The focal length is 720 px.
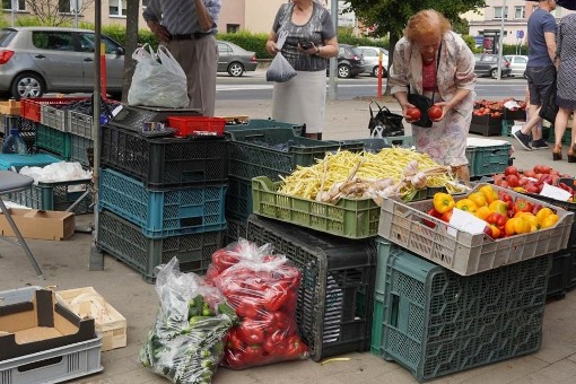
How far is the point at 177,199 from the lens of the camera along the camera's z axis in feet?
15.7

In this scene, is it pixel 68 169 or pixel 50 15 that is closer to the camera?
pixel 68 169

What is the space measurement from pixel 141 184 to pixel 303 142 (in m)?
1.27

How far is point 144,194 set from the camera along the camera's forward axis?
479 cm

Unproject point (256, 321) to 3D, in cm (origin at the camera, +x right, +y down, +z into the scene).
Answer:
(-16, 66, 368)

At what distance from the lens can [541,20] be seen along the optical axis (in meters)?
9.88

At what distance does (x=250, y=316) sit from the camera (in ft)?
12.0

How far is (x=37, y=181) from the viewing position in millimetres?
6269

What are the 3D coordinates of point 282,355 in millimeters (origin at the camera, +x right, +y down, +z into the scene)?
(-24, 846, 3747)

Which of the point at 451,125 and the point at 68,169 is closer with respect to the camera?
the point at 451,125

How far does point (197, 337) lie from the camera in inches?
139

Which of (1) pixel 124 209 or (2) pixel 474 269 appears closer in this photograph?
(2) pixel 474 269

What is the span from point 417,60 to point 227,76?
2657cm

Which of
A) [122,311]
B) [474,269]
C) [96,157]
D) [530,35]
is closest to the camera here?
[474,269]

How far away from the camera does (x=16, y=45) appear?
16.7 metres

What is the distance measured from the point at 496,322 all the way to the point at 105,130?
10.0 ft

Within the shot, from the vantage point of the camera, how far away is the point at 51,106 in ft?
23.5

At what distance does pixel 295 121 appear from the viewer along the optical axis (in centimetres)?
653

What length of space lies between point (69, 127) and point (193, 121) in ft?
7.56

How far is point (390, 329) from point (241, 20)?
43808 millimetres

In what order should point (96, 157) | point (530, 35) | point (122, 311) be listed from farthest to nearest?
point (530, 35)
point (96, 157)
point (122, 311)

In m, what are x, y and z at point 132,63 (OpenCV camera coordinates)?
(-3.15, -2.61, 14.72)

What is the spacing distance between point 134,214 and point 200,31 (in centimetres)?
241
